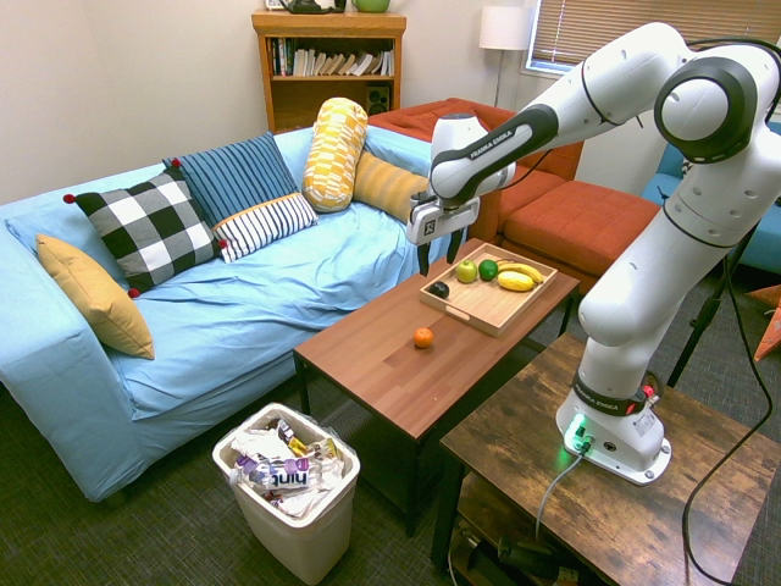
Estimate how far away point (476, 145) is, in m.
0.805
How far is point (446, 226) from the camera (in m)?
1.059
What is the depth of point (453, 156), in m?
0.840
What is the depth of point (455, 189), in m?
0.853
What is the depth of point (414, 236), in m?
1.011
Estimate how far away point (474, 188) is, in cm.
84.5
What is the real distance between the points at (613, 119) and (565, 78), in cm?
9.3
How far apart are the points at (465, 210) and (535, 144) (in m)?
0.344
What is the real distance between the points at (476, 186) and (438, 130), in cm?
17.0
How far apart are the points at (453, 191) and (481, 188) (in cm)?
5.6
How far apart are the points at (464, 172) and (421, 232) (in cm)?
20.6
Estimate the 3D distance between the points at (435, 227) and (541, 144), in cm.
32.8
